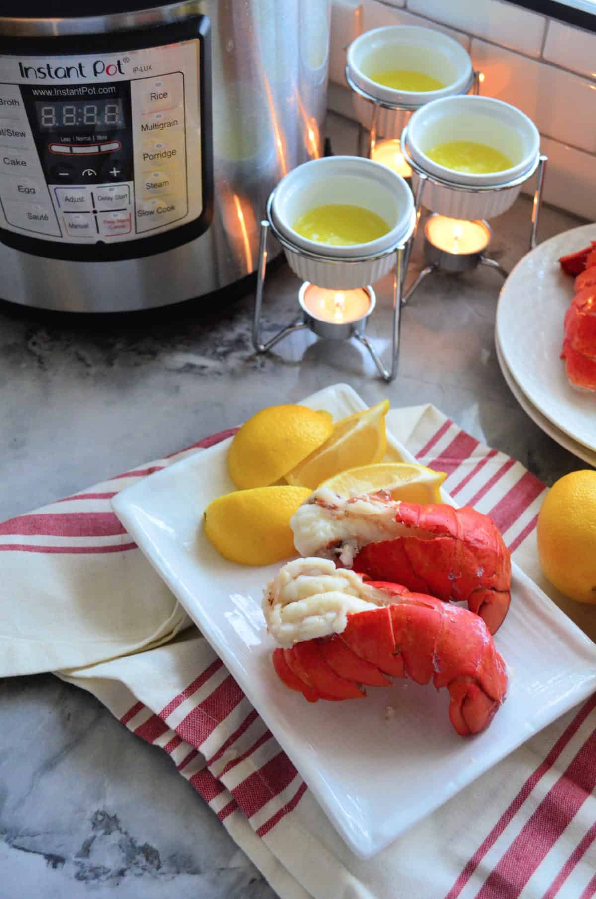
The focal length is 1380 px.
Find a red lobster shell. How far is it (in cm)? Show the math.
Pixel: (404, 655)
Opposite edges: (274, 650), (503, 663)
Apparent span = sqrt((503 - 274)**2 + (663 - 650)**2) = 229 px
True span ~ 10.5 cm
Distance from the camera = focal length * true span / apparent span = 1380 * 10.5 / 229 = 63.3 cm
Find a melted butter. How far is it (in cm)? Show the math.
Pixel: (340, 224)
Opposite edges: (293, 224), (388, 225)
Apparent span = sqrt((388 - 293)**2 + (225 - 224)**2) = 95 px
True span ~ 5.5 cm
Distance from the camera = focal length * true span / apparent span = 1380 * 5.5 / 95 = 79.9 cm
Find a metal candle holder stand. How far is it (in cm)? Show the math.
Pixel: (331, 326)
Opposite edges: (258, 272), (400, 317)
Apparent span = sqrt((400 - 258)**2 + (317 - 272)**2) = 149 px
True span ~ 9.2 cm
Distance from the camera = focal length * true span / apparent span = 1380 * 9.2 / 149 = 85.2 cm
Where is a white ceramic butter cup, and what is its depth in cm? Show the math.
Pixel: (342, 192)
Opposite edges: (286, 255), (402, 178)
Apparent span = sqrt((402 - 286)**2 + (255 - 178)**2) = 139 px
True span ~ 8.0 cm
Distance from the camera = focal length * true span / apparent span = 1380 * 8.0 / 139 = 79.4 cm
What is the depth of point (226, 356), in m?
0.857
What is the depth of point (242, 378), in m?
0.845
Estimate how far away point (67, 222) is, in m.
0.755
